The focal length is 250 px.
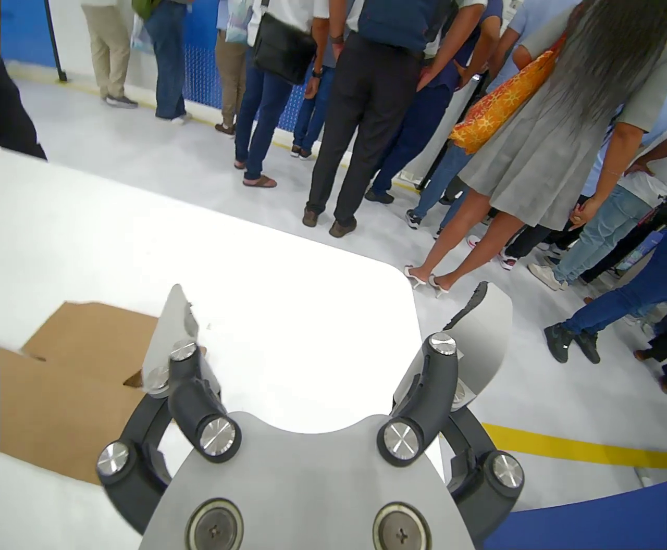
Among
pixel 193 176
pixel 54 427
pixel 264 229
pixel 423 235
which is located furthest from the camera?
pixel 423 235

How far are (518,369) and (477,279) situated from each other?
69.4 cm

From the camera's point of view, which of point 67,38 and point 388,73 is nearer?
point 388,73

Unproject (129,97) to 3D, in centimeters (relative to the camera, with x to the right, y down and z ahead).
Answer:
(-201.9, -181.3, 252.4)

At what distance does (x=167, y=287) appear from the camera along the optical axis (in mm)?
337

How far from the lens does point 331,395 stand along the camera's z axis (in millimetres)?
291

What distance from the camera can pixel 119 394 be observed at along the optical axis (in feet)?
0.79

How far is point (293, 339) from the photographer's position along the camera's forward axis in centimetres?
33.0

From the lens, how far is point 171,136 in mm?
2103

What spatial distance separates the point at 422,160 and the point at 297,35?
185.9 centimetres

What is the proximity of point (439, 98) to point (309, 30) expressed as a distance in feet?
3.23

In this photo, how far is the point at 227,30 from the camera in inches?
64.86

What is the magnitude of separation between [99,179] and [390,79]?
1199 mm

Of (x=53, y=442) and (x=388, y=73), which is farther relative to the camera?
(x=388, y=73)

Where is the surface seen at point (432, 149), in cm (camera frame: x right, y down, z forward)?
(114.2, -123.8, 255.6)

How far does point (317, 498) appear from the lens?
0.165ft

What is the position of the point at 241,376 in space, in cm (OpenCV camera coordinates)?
(-9.0, 11.9, 28.2)

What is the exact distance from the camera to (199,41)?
2.25m

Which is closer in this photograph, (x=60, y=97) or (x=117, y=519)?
(x=117, y=519)

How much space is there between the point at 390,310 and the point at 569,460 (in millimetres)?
1464

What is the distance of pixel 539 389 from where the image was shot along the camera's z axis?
1.28 metres

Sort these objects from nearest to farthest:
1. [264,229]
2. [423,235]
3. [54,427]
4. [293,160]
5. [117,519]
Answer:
[117,519] < [54,427] < [264,229] < [423,235] < [293,160]

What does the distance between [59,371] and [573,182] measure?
1.52 metres
